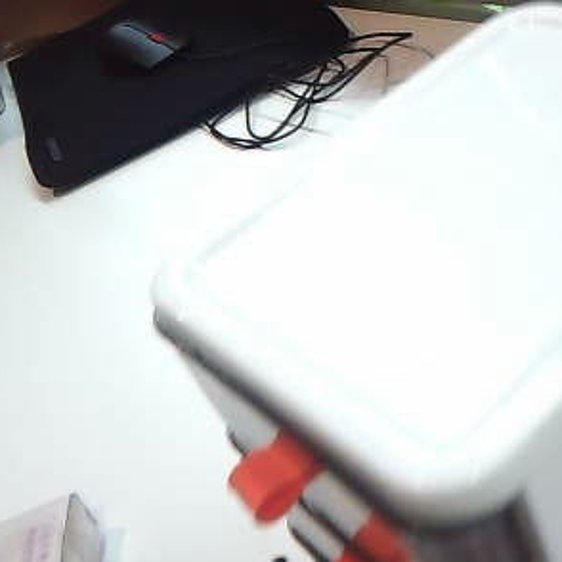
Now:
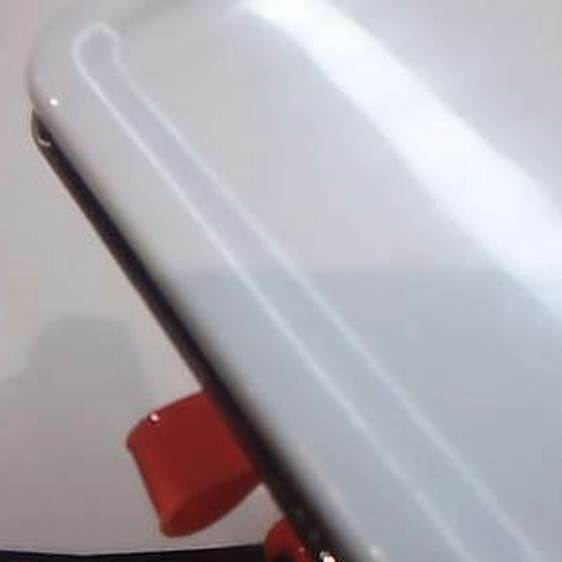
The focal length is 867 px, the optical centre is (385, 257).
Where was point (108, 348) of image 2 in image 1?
[216, 522]
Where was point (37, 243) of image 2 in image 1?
[145, 463]
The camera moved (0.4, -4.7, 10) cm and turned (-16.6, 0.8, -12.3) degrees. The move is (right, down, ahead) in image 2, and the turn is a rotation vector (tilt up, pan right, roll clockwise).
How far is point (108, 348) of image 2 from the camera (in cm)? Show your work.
In image 1: (216, 522)
Lens distortion: small
With the camera's turn undone = (216, 522) rotated by (16.6, -0.8, 12.3) degrees = (186, 224)
Parallax in y = 224 - 348 = -124 px
Pixels from centre = 224 - 257 = -33 px
Depth = (focal length * move down - pixels from centre * move ahead) / parallax = (867 * (-4.7) - (-33) * 10) / (-124) = (-4074.9 - (-330)) / (-124) = -3744.9 / (-124) = 30.2 cm
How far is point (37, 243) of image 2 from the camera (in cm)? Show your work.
In image 1: (145, 463)
Lens distortion: small
With the camera's turn undone = (145, 463) rotated by (16.6, -0.8, 12.3) degrees = (125, 154)
Parallax in y = 154 - 243 = -89 px
Pixels from centre = 154 - 257 = -103 px
Depth = (focal length * move down - pixels from centre * move ahead) / parallax = (867 * (-4.7) - (-103) * 10) / (-89) = (-4074.9 - (-1030)) / (-89) = -3044.9 / (-89) = 34.2 cm
